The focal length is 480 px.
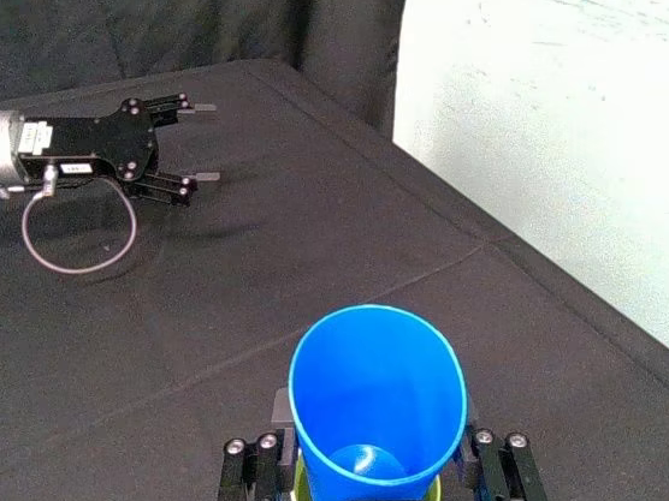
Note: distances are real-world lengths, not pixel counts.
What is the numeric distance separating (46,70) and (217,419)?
25.44 inches

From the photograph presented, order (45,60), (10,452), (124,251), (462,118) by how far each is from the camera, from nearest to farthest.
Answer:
(10,452) < (124,251) < (45,60) < (462,118)

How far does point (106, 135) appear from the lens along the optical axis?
381 mm

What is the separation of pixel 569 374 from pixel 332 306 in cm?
18.9

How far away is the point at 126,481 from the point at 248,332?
13.2 centimetres

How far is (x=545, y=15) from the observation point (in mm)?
662

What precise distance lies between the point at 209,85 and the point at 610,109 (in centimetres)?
57.5

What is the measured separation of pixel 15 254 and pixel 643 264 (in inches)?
29.30

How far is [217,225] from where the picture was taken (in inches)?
18.91

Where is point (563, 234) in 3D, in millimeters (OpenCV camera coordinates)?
(364, -25, 744)

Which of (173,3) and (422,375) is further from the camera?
(173,3)

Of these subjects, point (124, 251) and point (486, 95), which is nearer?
point (124, 251)

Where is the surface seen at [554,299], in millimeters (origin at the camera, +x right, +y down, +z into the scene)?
(190, 43, 404)

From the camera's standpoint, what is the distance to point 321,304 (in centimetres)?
39.9

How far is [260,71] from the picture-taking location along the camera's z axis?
0.79 metres

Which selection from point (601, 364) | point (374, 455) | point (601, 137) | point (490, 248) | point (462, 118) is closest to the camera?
point (374, 455)

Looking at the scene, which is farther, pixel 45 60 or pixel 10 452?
pixel 45 60

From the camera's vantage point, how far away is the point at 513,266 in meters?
0.44

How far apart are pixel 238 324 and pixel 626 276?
1.860ft

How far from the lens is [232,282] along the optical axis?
418 mm

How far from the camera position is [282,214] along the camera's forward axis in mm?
496

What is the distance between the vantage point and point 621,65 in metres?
0.59

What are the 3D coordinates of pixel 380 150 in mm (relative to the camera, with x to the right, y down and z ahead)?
(58, -125, 598)
